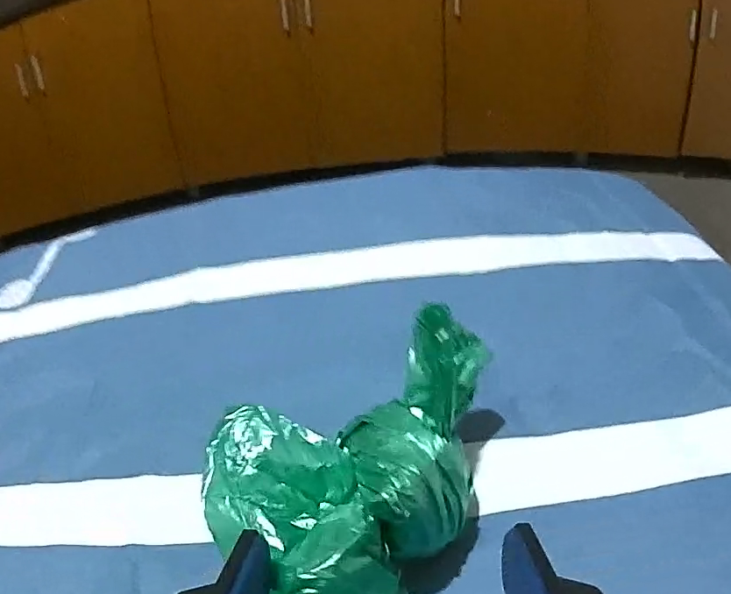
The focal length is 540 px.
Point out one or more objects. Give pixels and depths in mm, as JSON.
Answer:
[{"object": "crumpled bright green plastic bag", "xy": [355, 500], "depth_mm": 118}, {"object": "blue mat", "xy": [565, 325], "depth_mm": 222}]

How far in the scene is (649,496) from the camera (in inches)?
5.87

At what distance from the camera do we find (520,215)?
1.004ft

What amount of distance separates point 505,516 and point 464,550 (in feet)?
0.058

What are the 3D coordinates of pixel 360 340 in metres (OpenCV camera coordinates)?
(-0.002, 0.018, 0.225)

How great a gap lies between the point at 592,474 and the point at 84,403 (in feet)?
0.669

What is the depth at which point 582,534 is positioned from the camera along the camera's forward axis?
141mm

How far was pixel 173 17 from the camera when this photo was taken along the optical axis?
4.083 feet

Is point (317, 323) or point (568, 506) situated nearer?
point (568, 506)

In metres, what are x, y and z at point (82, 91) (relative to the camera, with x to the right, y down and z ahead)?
(-0.790, -0.620, 1.313)

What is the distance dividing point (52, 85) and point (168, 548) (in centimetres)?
157.3

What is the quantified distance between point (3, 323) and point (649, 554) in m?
0.341

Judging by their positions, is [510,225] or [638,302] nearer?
[638,302]

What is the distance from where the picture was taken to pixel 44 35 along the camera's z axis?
3.908 feet

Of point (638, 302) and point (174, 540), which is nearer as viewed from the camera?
point (174, 540)

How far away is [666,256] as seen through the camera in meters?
0.265

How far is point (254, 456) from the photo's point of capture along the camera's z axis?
12.4 centimetres

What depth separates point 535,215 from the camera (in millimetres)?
306
